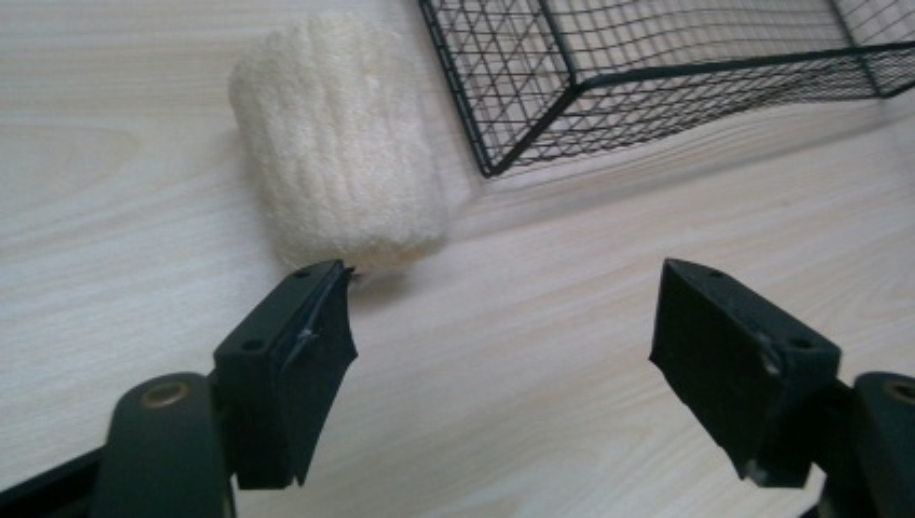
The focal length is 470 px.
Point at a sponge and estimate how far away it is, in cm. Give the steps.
Position in the image: (339, 134)
Edges: (257, 173), (419, 122)
Size in the image = sqrt((419 - 257)**2 + (173 - 122)**2) = 170 px
Physical size ~ 5.5 cm
Distance = focal length * physical size / size in the image = 470 * 5.5 / 170 = 15.2 cm
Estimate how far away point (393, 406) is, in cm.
18.2
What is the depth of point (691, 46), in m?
0.306
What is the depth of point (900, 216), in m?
0.333
